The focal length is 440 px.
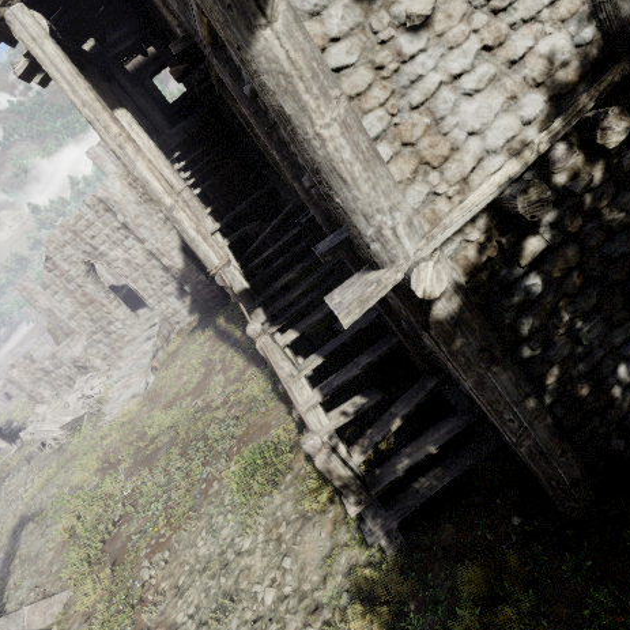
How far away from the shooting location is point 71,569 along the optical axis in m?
11.7

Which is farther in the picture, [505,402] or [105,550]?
[105,550]

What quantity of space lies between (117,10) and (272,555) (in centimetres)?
1110

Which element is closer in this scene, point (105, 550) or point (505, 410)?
point (505, 410)

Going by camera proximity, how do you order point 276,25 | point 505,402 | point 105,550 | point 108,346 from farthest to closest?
point 108,346, point 105,550, point 505,402, point 276,25

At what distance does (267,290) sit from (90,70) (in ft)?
19.4

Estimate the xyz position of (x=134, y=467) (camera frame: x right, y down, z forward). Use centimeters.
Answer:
(-547, 455, 1432)

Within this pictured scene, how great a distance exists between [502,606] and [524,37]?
17.5ft

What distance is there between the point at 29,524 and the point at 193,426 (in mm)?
7650

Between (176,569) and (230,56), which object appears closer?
(230,56)

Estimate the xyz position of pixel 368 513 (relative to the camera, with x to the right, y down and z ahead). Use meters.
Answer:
(0.79, 2.80, 6.53)

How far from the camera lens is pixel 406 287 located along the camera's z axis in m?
3.51

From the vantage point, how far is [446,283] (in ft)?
11.0

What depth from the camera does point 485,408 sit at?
13.6 ft

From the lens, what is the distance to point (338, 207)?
132 inches

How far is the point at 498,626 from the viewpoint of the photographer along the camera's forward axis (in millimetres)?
4500

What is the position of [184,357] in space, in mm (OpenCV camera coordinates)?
(-5782, 1767, 20312)

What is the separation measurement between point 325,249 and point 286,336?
3.48 meters

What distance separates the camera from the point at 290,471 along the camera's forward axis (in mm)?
8955

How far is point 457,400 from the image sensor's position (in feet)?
21.6

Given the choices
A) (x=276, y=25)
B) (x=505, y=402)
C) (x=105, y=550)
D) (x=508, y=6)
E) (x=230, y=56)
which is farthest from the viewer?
(x=105, y=550)

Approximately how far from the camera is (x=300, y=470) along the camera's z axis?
351 inches

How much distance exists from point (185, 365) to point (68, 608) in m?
10.0
